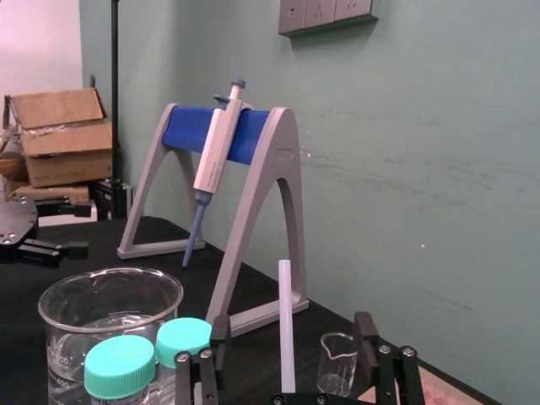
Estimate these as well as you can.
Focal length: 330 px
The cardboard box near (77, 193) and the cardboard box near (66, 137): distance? Roughly 10.8 inches.
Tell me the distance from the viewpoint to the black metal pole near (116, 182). Roughly 44.7 inches.
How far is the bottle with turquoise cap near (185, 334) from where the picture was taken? Roughly 7.7 inches.
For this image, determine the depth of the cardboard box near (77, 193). Roughly 63.3 inches.
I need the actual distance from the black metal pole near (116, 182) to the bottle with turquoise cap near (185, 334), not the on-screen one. Roughly 42.2 inches.
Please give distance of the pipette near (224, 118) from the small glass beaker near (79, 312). Roughly 10.1 inches.
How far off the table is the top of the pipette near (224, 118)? Roughly 10.8 inches.
